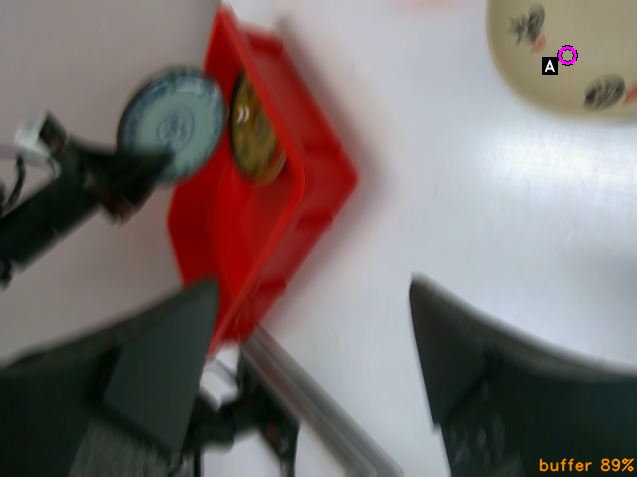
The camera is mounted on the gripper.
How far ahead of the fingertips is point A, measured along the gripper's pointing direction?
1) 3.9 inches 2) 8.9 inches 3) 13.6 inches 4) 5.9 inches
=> 4) 5.9 inches
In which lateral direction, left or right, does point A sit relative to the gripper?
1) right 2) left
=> 1) right
